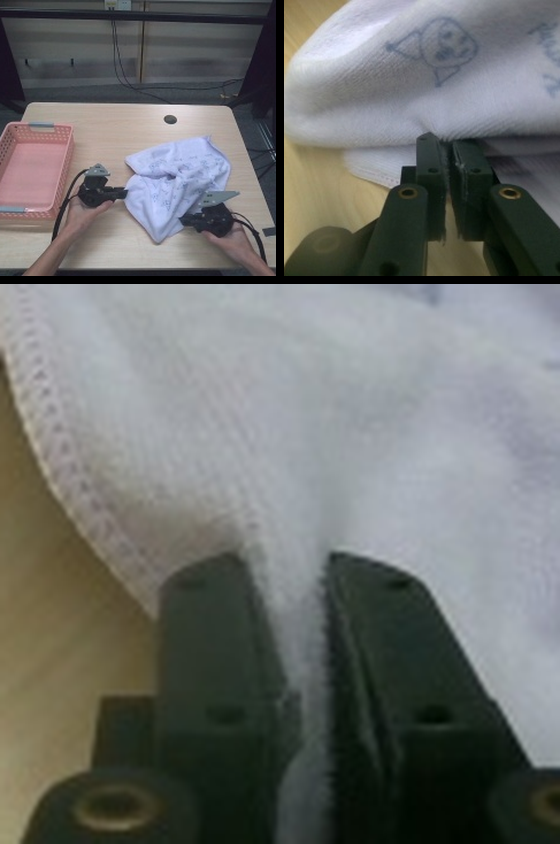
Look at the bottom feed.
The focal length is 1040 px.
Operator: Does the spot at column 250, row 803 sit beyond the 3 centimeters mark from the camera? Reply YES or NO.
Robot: YES.
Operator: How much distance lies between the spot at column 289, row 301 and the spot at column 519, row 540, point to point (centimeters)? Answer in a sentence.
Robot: The actual distance between the spot at column 289, row 301 and the spot at column 519, row 540 is close to 5.0 centimeters.
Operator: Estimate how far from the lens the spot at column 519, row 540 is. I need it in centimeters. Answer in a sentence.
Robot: The depth of the spot at column 519, row 540 is 16.0 centimeters.
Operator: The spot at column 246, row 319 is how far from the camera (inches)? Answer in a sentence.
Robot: Along the camera's viewing axis, the spot at column 246, row 319 is 5.8 inches out.
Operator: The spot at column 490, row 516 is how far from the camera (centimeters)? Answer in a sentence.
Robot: The z-distance from the camera to the spot at column 490, row 516 is 15.9 centimeters.
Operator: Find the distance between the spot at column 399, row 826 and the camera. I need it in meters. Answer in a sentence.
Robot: The depth of the spot at column 399, row 826 is 0.078 meters.
